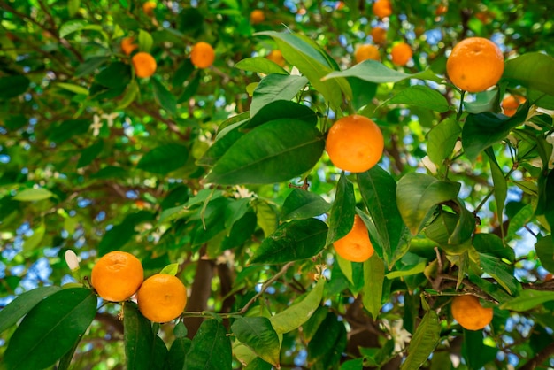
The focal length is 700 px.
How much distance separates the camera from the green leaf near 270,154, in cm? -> Around 63.3 cm.
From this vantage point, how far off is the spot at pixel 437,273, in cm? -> 87.5 cm from the camera.
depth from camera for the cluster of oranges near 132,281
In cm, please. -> Around 75.2 cm.
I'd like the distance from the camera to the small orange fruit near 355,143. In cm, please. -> Approximately 63.5 cm.
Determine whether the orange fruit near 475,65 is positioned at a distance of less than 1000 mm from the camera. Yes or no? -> Yes.
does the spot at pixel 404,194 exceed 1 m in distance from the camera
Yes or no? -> No.
